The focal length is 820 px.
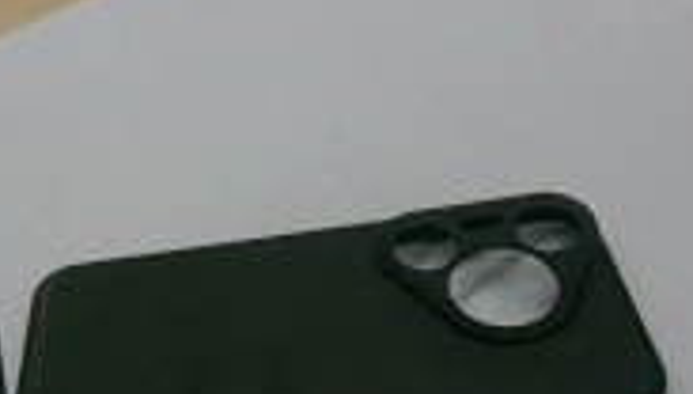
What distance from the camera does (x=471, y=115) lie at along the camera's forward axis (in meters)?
0.294

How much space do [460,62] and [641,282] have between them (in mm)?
123

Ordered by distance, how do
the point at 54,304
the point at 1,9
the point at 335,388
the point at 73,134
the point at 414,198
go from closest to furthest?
the point at 335,388 < the point at 54,304 < the point at 414,198 < the point at 73,134 < the point at 1,9

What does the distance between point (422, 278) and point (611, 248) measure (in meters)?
0.060

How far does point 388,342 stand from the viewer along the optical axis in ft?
0.683

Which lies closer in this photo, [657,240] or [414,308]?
[414,308]

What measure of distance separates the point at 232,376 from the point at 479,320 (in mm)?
68

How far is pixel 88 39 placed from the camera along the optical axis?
0.348 metres

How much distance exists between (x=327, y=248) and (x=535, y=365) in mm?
68

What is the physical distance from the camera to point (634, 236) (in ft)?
0.801

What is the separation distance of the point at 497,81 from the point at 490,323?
4.62 inches

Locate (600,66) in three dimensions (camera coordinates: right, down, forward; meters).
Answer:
(0.094, -0.048, 0.313)

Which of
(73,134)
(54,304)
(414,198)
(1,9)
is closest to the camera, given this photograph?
(54,304)

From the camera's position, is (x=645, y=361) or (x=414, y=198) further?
(x=414, y=198)

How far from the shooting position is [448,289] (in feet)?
0.724

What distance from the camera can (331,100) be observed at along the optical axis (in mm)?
305

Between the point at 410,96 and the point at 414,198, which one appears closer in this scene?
the point at 414,198

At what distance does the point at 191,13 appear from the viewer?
360 mm

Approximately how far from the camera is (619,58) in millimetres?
315

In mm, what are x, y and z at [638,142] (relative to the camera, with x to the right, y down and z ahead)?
(97, -18, 278)

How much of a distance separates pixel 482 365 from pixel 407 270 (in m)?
0.036

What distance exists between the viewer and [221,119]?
0.300 metres

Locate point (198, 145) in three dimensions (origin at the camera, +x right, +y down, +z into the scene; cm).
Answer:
(-5.1, -1.7, 28.9)
